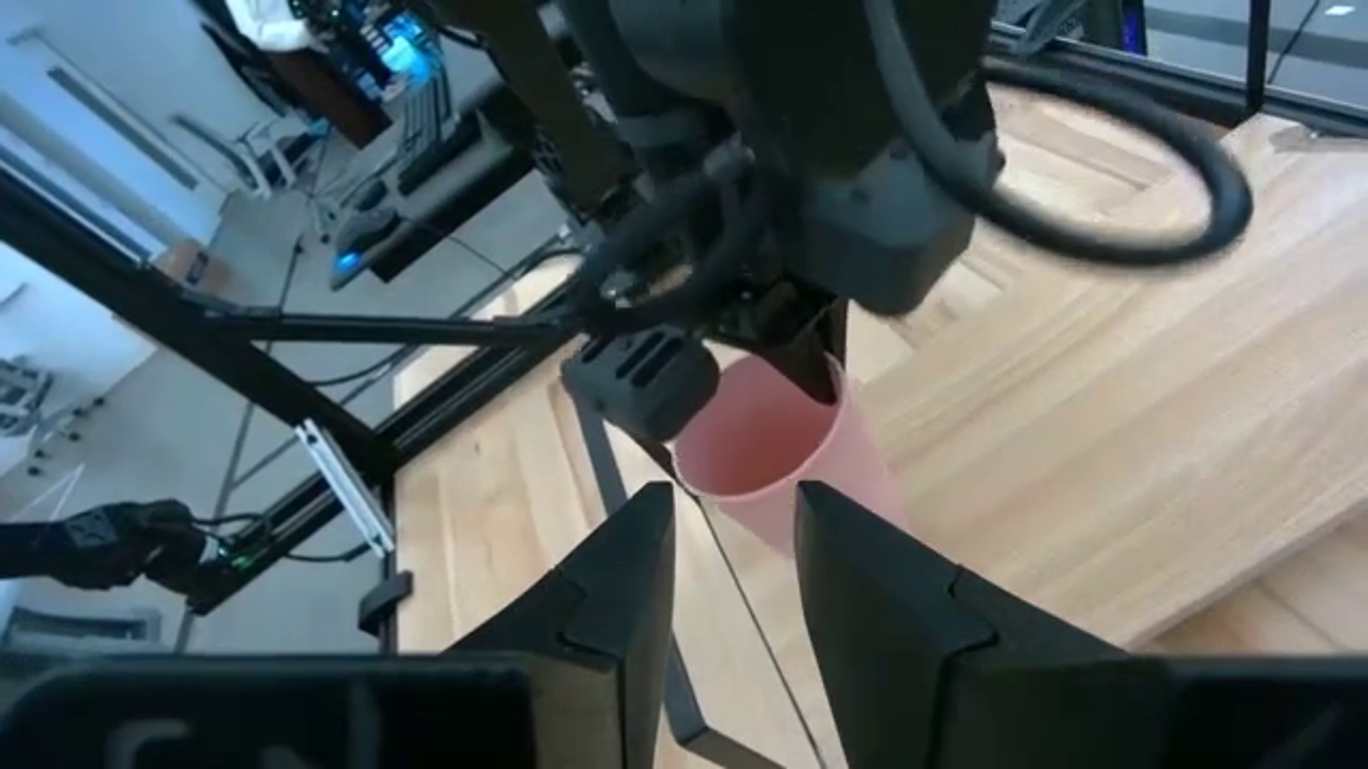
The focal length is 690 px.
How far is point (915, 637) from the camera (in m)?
0.066
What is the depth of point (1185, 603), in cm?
27.8
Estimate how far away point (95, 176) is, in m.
4.752
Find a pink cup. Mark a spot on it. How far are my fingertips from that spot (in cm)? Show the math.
Where the fingertips would meet: at (748, 508), depth ≈ 10.9 cm
Pink cup: at (766, 438), depth ≈ 32.9 cm
Forward = object depth − fingertip depth = 32.9 − 10.9 = 22.0 cm
Right of the fingertips ≈ 3.0 cm
Down from the fingertips ≈ 0.4 cm
Distance = √(forward² + right² + down²) = √(22.0² + 3.0² + 0.4²) = 22.2 cm
